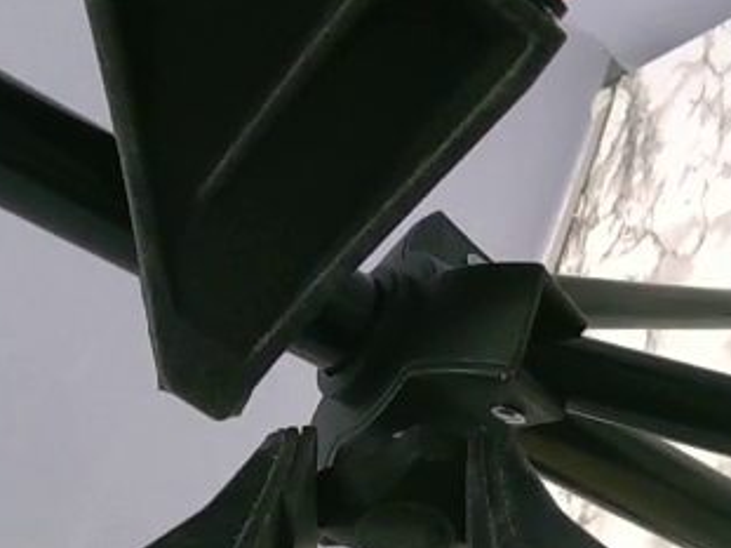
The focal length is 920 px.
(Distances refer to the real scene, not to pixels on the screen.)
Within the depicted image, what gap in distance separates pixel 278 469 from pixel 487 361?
1.53 inches

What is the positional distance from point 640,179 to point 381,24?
57.1 cm

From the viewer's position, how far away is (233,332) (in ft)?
0.48

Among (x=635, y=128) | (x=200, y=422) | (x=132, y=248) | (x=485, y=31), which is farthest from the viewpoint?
(x=635, y=128)

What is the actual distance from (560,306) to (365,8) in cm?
5.8

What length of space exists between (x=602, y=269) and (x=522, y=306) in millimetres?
522

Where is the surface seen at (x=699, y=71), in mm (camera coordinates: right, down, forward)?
(242, -146, 661)

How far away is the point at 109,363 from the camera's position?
577mm

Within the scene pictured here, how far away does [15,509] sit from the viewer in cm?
53.9

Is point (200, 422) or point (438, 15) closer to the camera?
point (438, 15)

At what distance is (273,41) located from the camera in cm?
12.7

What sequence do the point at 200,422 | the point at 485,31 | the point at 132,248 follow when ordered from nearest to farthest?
the point at 485,31
the point at 132,248
the point at 200,422

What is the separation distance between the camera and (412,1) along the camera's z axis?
0.404 ft

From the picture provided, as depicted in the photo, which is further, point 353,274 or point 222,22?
point 353,274

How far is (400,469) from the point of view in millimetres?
145

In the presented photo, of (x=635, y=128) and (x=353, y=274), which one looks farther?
(x=635, y=128)

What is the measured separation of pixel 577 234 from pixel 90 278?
13.92 inches

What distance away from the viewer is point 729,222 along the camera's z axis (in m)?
0.55

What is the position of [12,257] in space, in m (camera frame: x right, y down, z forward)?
(-0.208, -0.009, 0.563)

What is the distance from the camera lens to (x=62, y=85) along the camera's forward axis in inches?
23.42

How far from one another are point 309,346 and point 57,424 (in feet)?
1.45

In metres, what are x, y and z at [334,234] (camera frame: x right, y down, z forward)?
(-0.004, -0.006, 0.140)

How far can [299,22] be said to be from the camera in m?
0.12
